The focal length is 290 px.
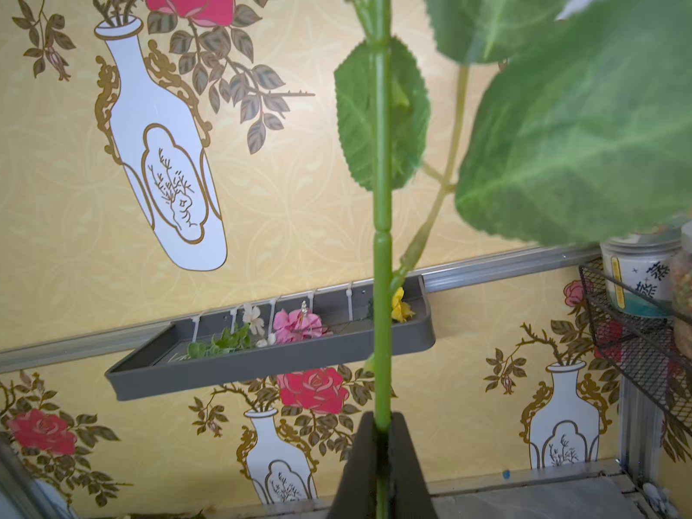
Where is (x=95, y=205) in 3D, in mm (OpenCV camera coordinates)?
(-382, -77, 496)

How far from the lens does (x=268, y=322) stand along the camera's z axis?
17.33 inches

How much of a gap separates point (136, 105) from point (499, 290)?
59.3 centimetres

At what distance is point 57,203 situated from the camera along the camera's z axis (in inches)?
19.85

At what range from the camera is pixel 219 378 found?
0.357 metres

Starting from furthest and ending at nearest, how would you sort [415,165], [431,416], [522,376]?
[431,416], [522,376], [415,165]

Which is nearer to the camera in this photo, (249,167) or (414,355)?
(249,167)

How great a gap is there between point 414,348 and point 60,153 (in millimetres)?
572

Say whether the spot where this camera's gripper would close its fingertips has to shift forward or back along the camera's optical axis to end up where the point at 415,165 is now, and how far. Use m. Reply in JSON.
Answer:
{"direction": "back", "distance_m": 0.020}

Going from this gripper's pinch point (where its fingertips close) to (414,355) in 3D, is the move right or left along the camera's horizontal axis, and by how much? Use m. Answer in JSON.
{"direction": "right", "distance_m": 0.111}

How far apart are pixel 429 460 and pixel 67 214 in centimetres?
73.6

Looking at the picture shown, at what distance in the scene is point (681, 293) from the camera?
0.748 ft

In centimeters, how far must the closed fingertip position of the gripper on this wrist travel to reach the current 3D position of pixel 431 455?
56.6

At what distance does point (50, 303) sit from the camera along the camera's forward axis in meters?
0.559

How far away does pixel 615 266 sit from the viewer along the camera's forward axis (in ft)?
1.009

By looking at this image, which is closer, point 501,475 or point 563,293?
point 563,293

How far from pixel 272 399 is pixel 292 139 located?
1.409 ft

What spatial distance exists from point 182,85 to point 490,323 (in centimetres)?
56.6

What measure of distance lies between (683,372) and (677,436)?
0.119 metres

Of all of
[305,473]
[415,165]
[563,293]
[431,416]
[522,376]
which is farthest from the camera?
[305,473]

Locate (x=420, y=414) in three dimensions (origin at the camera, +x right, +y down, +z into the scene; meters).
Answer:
(0.141, 0.269, 0.528)

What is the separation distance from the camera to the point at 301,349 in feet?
1.091

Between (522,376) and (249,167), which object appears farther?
(522,376)

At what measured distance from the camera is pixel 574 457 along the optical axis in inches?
20.12

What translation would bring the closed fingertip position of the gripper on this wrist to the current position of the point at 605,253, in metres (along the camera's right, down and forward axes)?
(0.303, -0.058, 0.225)

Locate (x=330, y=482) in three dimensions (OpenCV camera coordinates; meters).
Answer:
(-0.028, 0.422, 0.596)

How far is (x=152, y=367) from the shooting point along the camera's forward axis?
1.201ft
